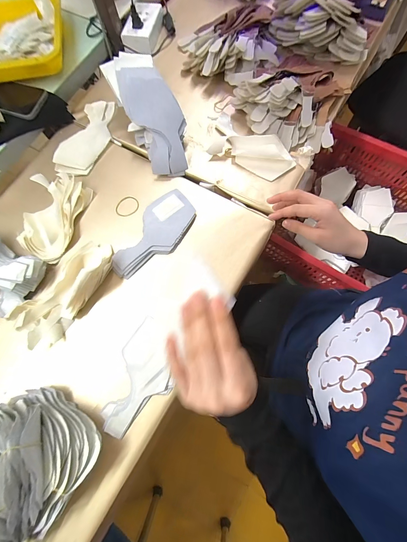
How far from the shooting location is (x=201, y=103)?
0.562 metres

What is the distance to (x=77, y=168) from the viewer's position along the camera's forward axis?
52.4 cm

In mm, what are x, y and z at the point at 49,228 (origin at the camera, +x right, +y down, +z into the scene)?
(-291, -81, 476)

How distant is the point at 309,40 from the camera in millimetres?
524

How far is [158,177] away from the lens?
20.27 inches

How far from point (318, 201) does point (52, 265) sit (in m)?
0.474

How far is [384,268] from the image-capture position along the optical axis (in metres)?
0.394

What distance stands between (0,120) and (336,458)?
0.775m

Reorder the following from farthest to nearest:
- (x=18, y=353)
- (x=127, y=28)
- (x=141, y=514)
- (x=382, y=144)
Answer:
(x=141, y=514)
(x=382, y=144)
(x=127, y=28)
(x=18, y=353)

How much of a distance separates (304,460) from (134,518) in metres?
0.978

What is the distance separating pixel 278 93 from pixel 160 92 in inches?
8.67

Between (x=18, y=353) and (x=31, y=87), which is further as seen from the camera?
(x=31, y=87)

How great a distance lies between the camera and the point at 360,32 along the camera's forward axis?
0.523 metres

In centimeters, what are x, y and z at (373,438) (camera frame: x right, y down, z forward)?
(13.2, 13.0, 19.5)

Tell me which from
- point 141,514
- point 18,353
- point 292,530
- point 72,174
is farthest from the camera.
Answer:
point 141,514

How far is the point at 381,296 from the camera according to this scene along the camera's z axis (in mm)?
312

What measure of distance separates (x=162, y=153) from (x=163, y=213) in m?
0.126

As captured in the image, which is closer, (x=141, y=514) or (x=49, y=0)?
(x=49, y=0)

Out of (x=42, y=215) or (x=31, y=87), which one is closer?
(x=42, y=215)

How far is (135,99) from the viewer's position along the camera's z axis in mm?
480

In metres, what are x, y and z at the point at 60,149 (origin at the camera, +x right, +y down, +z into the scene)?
(-0.296, -0.253, 0.521)

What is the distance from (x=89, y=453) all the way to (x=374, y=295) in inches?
17.45

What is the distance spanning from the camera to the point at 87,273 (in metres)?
0.399
